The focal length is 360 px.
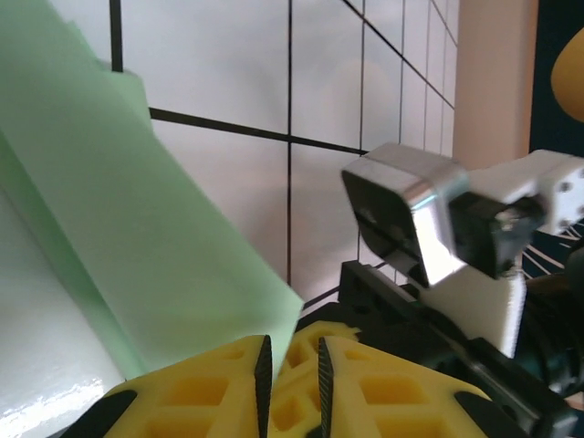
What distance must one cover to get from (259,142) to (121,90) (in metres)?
0.073

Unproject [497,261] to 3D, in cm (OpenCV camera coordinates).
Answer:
(6.0, 1.2, 10.4)

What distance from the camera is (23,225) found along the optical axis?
3.80 inches

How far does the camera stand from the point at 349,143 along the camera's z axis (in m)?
0.265

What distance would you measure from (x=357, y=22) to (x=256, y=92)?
0.455ft

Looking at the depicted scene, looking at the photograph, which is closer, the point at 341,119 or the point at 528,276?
the point at 341,119

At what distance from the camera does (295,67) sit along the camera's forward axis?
199 mm

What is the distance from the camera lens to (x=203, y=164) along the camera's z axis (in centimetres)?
14.9

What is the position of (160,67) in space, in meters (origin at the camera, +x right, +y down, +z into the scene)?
(-0.047, -0.055, 0.129)

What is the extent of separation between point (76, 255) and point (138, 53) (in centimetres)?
7.0

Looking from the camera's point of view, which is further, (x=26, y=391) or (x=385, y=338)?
(x=385, y=338)

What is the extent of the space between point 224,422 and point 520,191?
0.101 meters

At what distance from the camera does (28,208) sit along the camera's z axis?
0.097 m

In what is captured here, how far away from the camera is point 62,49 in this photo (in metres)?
0.102

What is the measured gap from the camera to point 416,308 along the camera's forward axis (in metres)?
0.148

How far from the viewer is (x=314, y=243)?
23.0 centimetres

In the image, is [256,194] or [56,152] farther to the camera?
[256,194]

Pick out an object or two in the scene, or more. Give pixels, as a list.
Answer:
- paper [137, 227]
